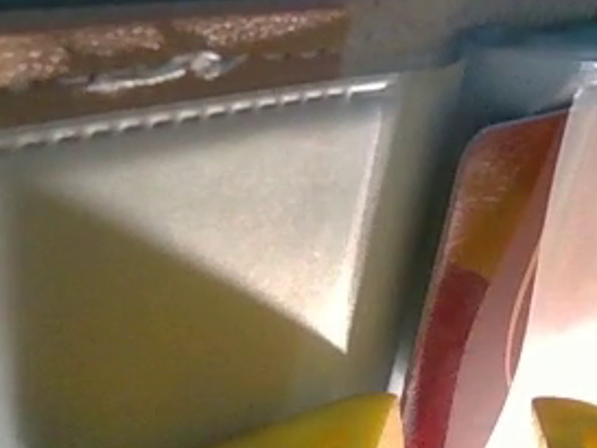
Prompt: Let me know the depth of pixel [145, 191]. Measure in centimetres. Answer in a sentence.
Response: In this image, the depth of pixel [145, 191] is roughly 7.0 cm.

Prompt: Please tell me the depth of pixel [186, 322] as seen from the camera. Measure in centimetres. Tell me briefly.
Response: From the lens, pixel [186, 322] is about 8.0 cm away.

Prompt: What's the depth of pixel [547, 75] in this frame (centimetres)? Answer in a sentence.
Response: The distance from the camera to pixel [547, 75] comes out to 8.1 cm.

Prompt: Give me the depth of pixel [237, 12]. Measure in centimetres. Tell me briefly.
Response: The picture puts pixel [237, 12] at a depth of 6.6 cm.

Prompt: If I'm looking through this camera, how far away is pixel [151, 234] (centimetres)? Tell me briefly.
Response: The distance between the lens and pixel [151, 234] is 7.2 cm.

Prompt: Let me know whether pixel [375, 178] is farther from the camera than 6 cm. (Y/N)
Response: Y

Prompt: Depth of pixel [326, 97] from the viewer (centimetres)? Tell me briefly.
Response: The distance from the camera to pixel [326, 97] is 7.5 cm.

